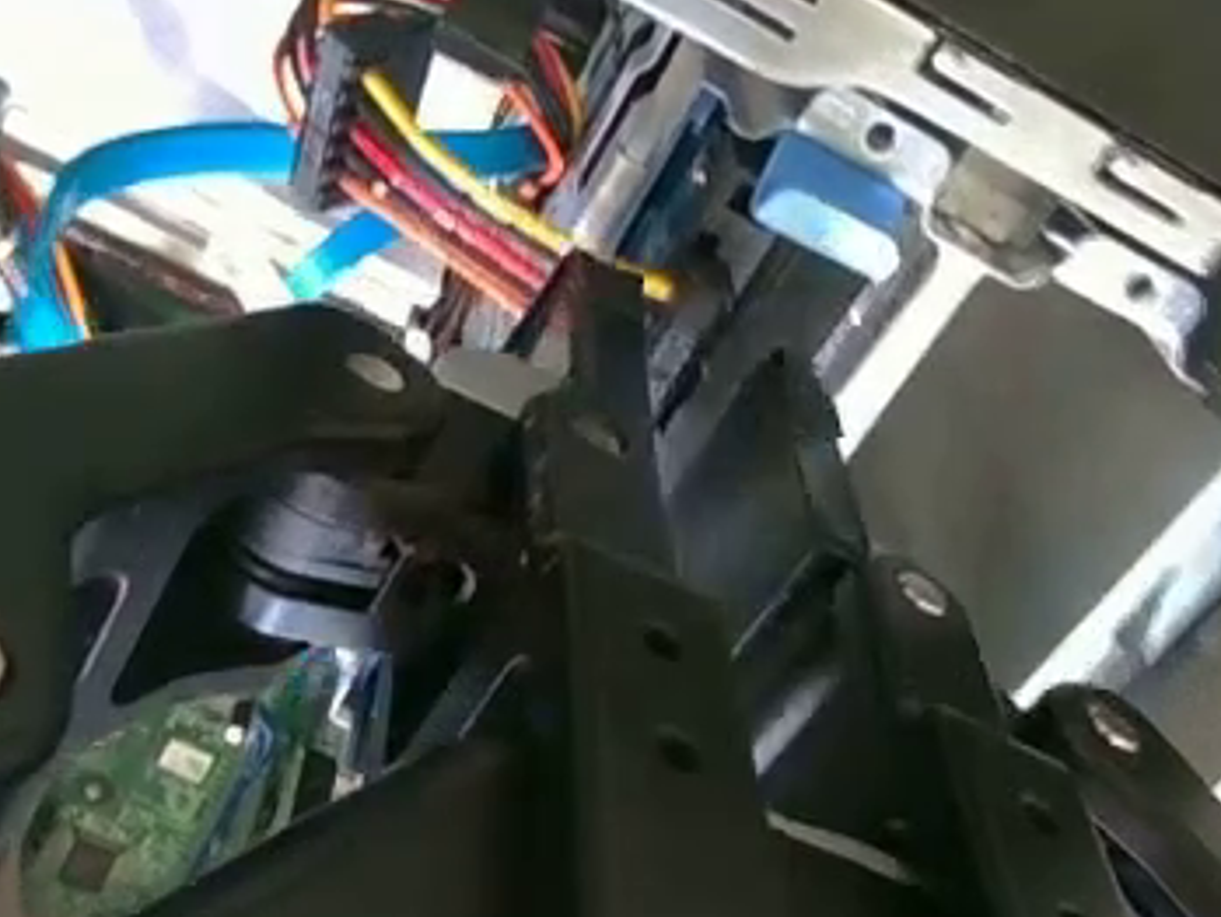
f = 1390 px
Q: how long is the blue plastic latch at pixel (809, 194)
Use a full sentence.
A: From one end to the other, the blue plastic latch at pixel (809, 194) is roughly 0.6 inches.
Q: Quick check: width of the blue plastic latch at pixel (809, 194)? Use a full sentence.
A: The blue plastic latch at pixel (809, 194) is approximately 0.4 inches in width.
